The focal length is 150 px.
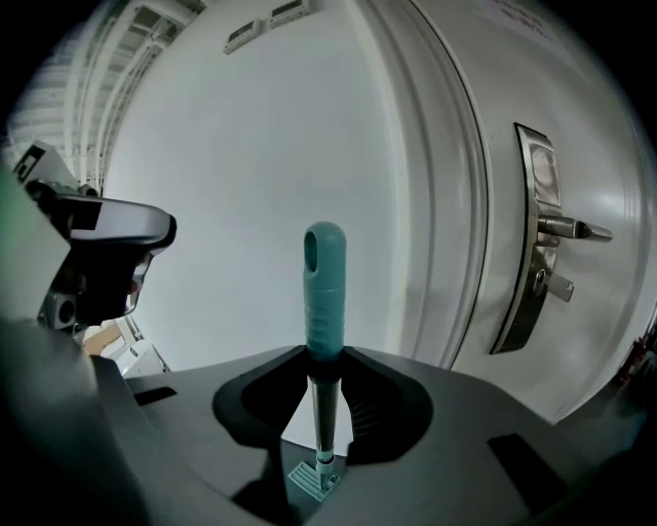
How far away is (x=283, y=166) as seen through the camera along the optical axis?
0.579ft

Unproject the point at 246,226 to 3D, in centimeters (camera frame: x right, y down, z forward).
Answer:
(-12.1, -5.5, 21.1)

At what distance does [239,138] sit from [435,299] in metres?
0.34

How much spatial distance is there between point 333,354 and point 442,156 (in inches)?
7.64

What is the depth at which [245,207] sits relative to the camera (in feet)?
0.67

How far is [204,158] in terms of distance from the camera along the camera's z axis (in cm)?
19.9

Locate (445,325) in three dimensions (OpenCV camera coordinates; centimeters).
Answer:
(14.7, 7.8, 16.2)

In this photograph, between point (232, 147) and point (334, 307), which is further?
point (232, 147)

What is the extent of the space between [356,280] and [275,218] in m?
0.14

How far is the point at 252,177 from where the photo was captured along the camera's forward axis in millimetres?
190

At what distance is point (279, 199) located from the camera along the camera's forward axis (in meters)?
0.19

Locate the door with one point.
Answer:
(587, 134)

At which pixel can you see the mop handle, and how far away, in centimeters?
(325, 299), 8.5 centimeters

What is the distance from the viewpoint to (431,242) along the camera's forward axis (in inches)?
5.31

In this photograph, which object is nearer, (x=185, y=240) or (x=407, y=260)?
(x=407, y=260)

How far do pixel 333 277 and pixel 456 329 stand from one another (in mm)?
204

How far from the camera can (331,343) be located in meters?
0.09

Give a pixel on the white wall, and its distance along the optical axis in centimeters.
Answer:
(237,196), 20.3 centimeters

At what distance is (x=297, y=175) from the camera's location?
17.6 cm
